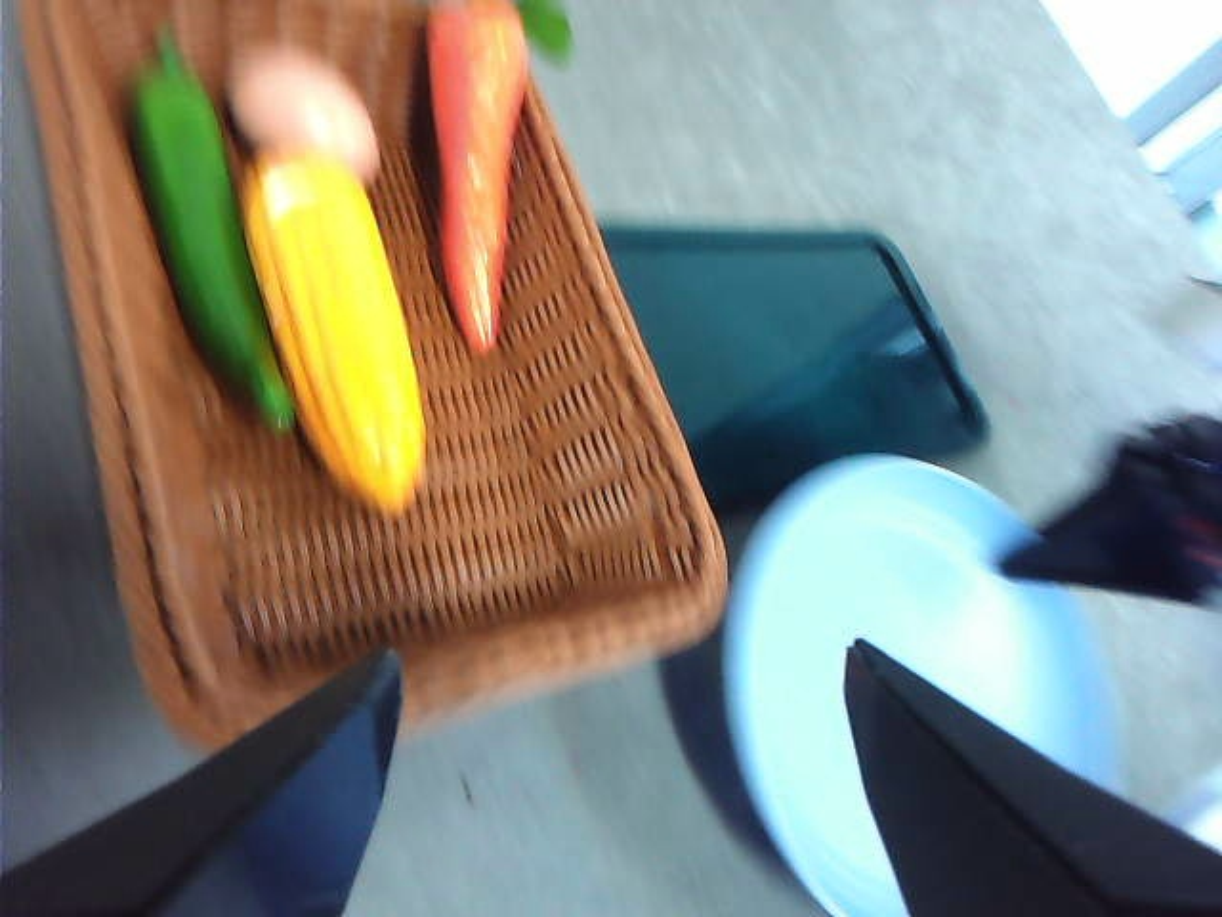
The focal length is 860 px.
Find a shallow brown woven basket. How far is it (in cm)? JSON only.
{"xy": [573, 554], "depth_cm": 35.7}
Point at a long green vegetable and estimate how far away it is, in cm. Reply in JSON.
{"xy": [203, 220], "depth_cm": 31.5}
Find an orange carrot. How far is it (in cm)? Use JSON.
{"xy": [474, 153], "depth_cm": 37.0}
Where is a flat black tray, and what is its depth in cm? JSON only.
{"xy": [802, 342], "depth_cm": 51.1}
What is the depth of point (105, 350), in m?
0.258
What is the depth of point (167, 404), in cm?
28.1
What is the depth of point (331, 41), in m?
0.377
